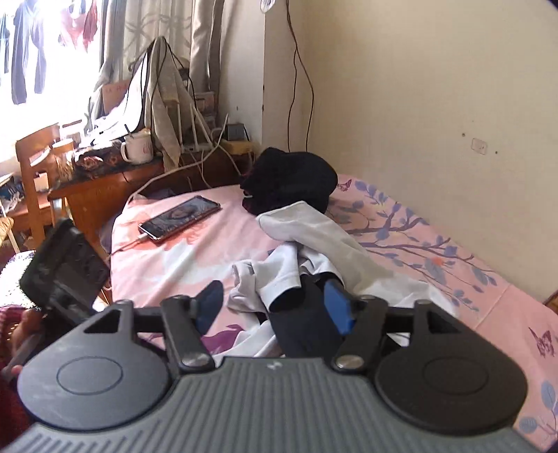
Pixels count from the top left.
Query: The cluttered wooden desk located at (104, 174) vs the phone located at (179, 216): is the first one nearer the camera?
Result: no
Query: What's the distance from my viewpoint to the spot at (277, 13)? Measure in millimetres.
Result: 607
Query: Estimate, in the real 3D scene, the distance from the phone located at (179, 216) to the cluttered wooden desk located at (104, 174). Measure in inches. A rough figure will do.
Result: 17
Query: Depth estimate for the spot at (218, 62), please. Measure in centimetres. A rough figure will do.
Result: 99
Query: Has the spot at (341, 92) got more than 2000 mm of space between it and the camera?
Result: no
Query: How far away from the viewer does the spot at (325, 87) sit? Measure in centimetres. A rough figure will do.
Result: 69
